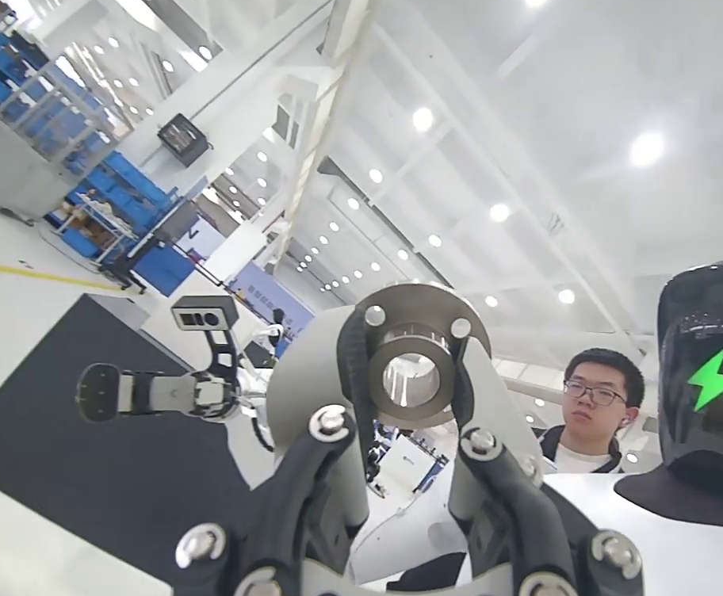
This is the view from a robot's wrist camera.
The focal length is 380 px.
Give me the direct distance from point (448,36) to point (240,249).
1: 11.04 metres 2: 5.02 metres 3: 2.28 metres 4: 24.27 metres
2: 5.02 metres
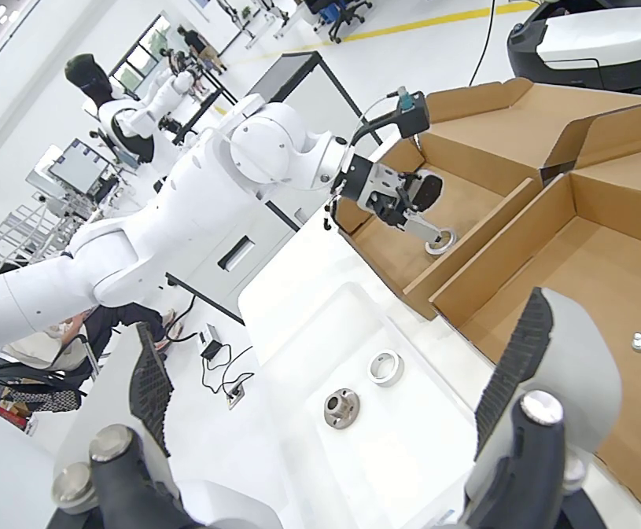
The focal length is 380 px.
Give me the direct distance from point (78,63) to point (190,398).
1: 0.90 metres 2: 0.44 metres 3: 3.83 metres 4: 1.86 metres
4: 1.86 metres
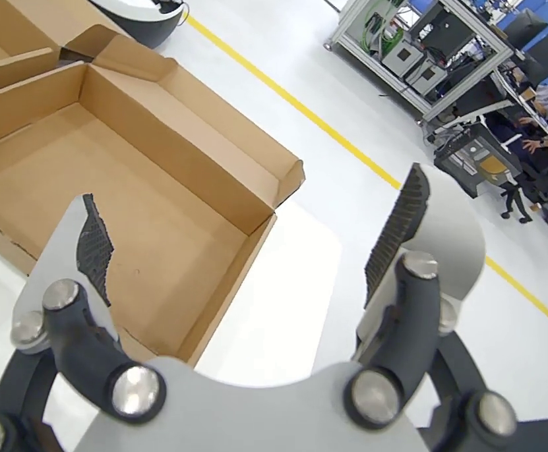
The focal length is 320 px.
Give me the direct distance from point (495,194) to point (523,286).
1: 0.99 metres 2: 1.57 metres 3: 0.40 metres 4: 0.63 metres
1: 0.99 metres
